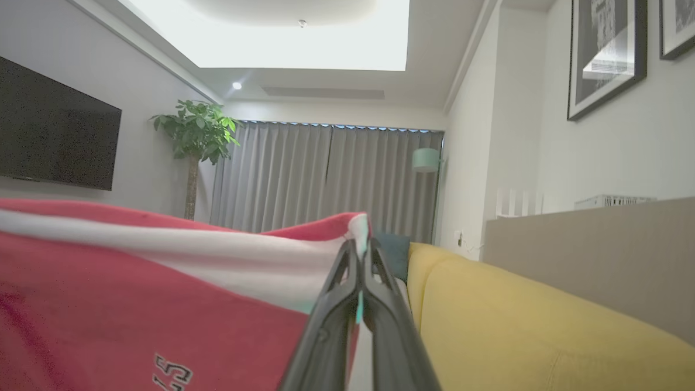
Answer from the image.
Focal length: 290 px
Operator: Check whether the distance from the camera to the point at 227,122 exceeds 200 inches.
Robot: no
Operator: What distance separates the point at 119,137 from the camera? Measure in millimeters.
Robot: It's 2676 millimeters away.
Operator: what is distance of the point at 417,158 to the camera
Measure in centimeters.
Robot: The camera is 316.5 centimeters from the point at 417,158.
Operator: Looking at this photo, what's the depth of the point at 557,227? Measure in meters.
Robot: Close to 0.868 meters.
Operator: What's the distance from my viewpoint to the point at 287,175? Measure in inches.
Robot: I'd say 154.2 inches.
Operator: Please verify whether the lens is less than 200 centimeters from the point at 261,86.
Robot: no
